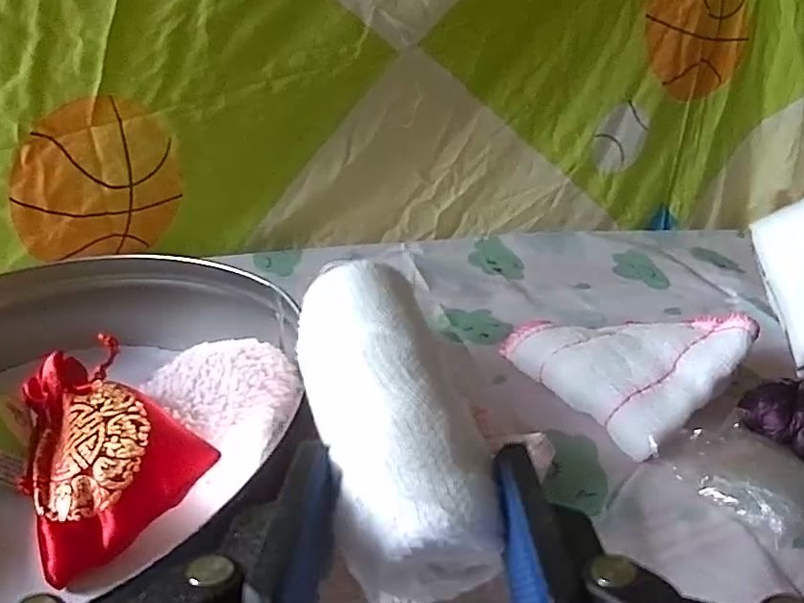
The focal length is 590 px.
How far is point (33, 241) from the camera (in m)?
0.404
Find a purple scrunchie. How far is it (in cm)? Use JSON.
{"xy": [795, 415], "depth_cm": 24.2}
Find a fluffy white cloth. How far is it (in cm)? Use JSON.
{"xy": [228, 391], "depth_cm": 24.2}
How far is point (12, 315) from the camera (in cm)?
29.5
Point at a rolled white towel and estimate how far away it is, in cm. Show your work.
Pixel: (396, 406)
Edge pixels: (327, 446), (473, 416)
Apparent size = √((473 − 327)² + (446 − 416)²) = 149 px
Actual size ≈ 3.0 cm
Distance from the camera = focal length × actual size / apparent size = 590 × 3.0 / 149 = 11.9 cm
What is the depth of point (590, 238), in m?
0.523
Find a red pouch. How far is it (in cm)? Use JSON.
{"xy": [103, 464], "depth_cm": 19.0}
